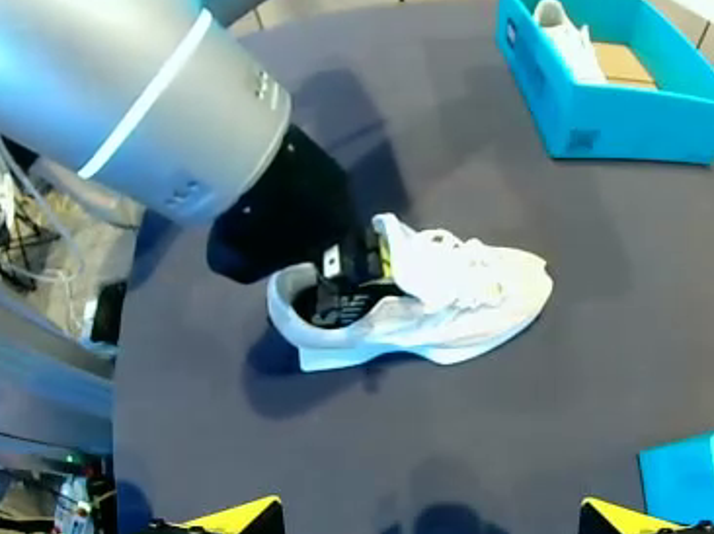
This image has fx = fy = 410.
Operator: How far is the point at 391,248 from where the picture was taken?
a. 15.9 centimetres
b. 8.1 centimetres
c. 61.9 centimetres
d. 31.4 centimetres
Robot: d
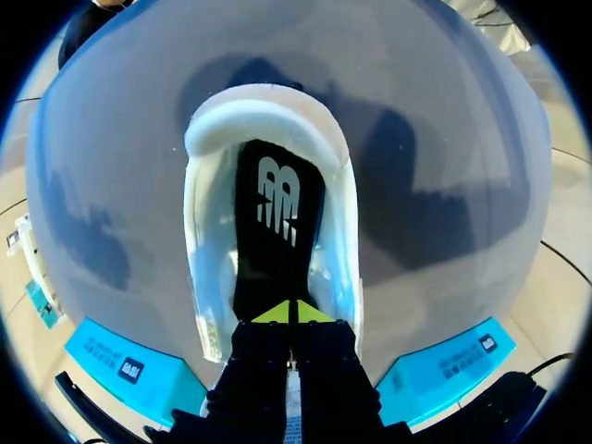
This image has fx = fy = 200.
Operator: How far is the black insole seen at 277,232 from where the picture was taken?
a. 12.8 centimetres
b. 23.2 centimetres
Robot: a
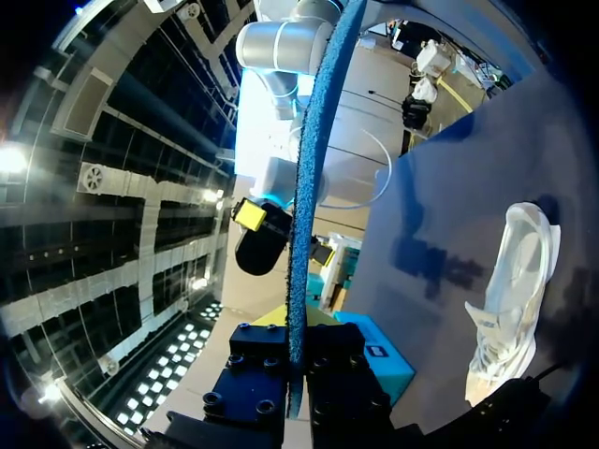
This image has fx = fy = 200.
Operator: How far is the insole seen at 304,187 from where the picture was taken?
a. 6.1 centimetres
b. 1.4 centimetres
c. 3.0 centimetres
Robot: a
